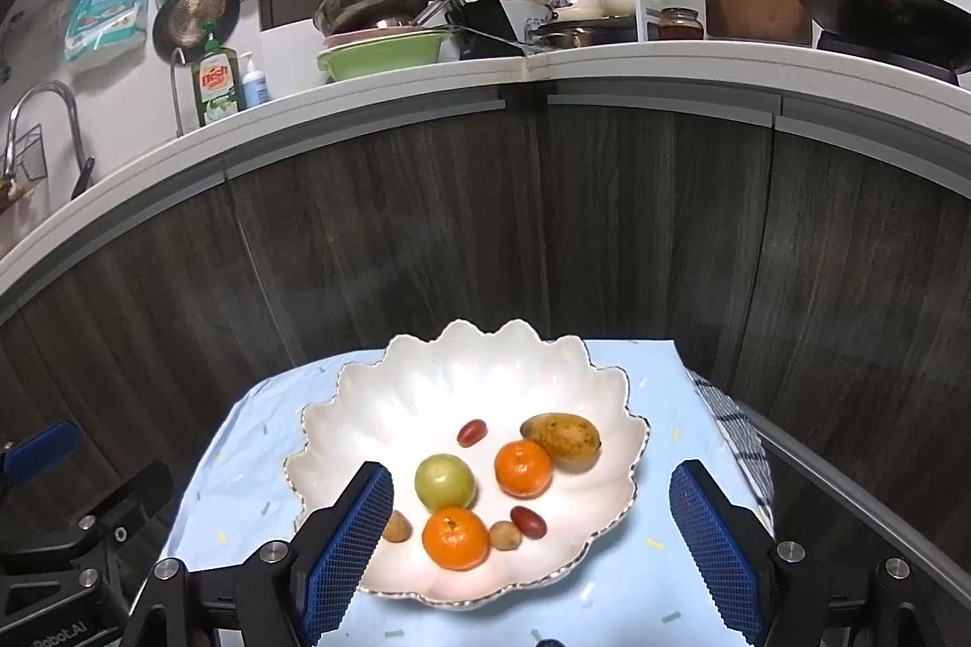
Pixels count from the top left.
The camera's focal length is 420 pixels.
### What's the grasp width for the brownish-yellow fruit near (567, 436)? In metres, please. Number only.
0.037

### need distance the dark red oblong fruit near (526, 519) to the green fruit near (443, 476)
In metres, please. Number only.
0.069

### I'd like the distance from the camera to the brownish-yellow fruit near (567, 436). In metres, please. Number only.
0.315

